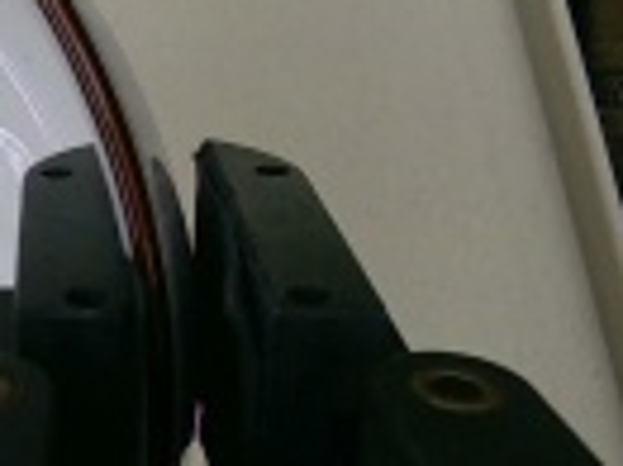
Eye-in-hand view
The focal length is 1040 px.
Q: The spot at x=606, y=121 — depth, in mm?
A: Roughly 260 millimetres.
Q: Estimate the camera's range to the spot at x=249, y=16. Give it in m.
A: Approximately 0.219 metres.
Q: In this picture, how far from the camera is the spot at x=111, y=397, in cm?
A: That's 8.1 centimetres.
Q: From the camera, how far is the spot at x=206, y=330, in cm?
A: Somewhere near 10.2 centimetres.
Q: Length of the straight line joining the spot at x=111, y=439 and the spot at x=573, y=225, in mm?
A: Around 156 millimetres.
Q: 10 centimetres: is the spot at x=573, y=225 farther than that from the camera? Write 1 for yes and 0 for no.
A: 1
